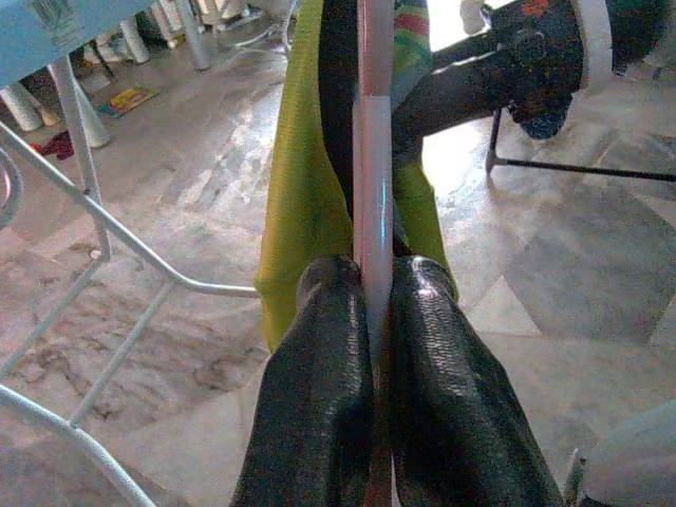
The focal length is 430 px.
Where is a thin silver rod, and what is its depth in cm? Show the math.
Pixel: (86, 406)
Edge pixels: (71, 424), (170, 282)
Size in the image = √((170 − 71)² + (424 − 282)²) = 173 px
Actual size ≈ 29.9 cm
Distance = focal length × actual size ÷ size in the image = 430 × 29.9 ÷ 173 = 74.3 cm
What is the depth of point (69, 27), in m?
0.308
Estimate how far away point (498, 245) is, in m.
1.018
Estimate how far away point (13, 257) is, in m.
1.178
